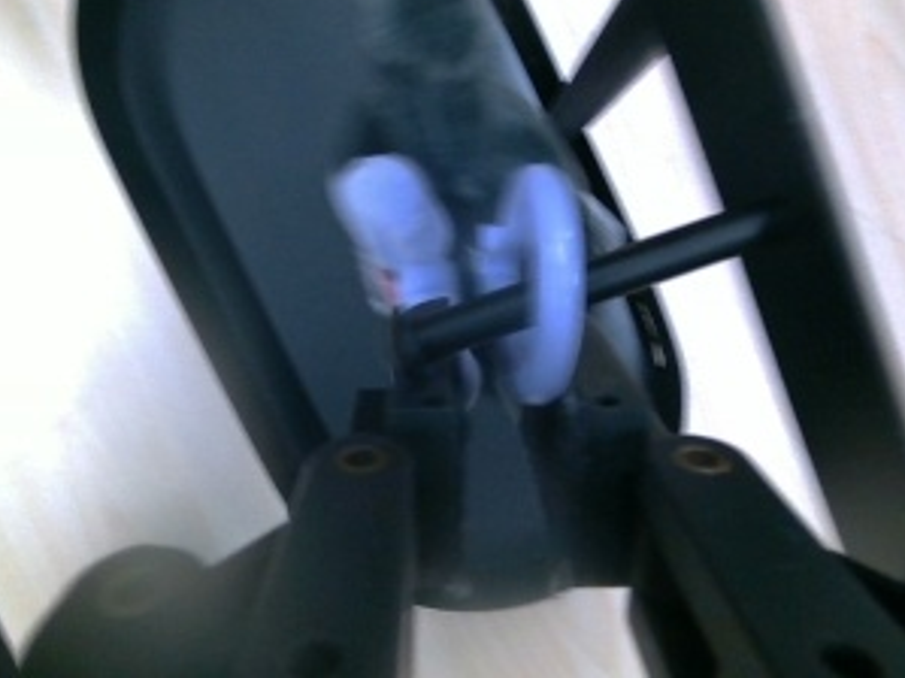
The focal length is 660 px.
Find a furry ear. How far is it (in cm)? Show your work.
Pixel: (425, 7)
Edge pixels: (361, 13), (485, 13)
Span in the image = 485 - 361 = 124 px
True span ≈ 4.7 cm
Distance = focal length × true span / span in the image = 660 × 4.7 / 124 = 25.0 cm
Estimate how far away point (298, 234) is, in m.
0.259
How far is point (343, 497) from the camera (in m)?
0.065
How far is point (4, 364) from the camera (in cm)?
27.5
